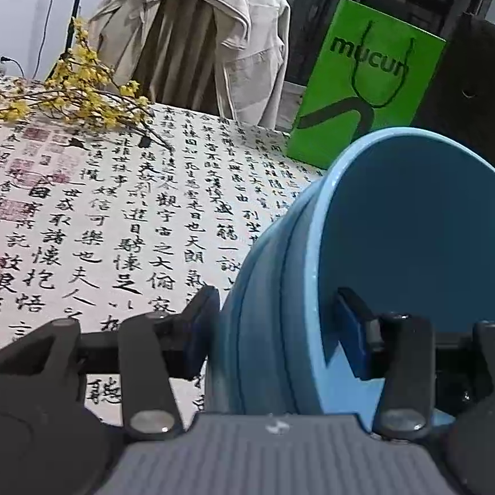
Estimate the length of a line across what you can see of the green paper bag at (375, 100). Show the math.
Real size ≈ 18.1 cm
Opposite edges: (310, 75), (413, 115)
Size in the image = √((413 − 310)² + (115 − 75)²) = 110 px
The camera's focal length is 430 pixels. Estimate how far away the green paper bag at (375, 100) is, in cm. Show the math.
Distance = focal length × real size ÷ size in the image = 430 × 18.1 ÷ 110 = 70.8 cm
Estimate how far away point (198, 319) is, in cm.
11.1
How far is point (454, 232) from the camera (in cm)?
18.0
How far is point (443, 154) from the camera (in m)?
0.163
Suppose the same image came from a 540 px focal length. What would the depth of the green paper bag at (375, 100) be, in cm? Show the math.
Distance = focal length × real size ÷ size in the image = 540 × 18.1 ÷ 110 = 88.9 cm
